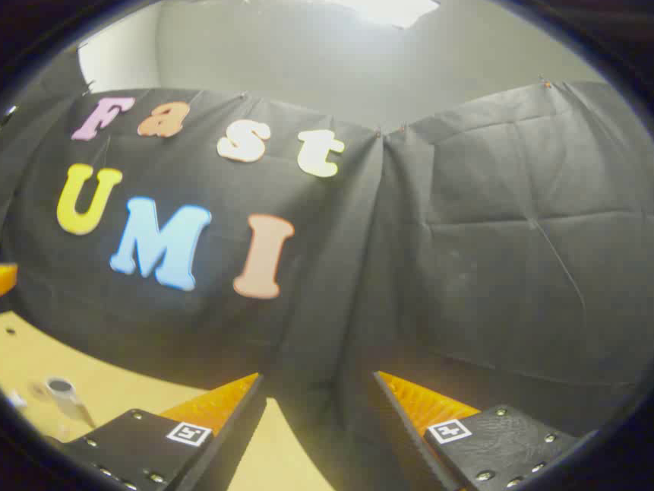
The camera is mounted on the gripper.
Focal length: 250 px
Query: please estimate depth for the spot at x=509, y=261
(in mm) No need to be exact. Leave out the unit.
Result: 451
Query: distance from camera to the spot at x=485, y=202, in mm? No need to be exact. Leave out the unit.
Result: 532
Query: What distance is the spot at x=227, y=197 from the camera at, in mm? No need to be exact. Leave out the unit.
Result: 757
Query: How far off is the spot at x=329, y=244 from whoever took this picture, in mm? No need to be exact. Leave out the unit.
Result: 849
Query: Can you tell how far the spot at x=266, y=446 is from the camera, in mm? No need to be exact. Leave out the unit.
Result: 348
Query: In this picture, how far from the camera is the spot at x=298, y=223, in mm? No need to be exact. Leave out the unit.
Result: 844
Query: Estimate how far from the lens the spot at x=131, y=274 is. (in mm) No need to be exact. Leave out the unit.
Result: 641
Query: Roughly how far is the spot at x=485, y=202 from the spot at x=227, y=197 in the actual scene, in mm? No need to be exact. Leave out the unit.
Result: 749
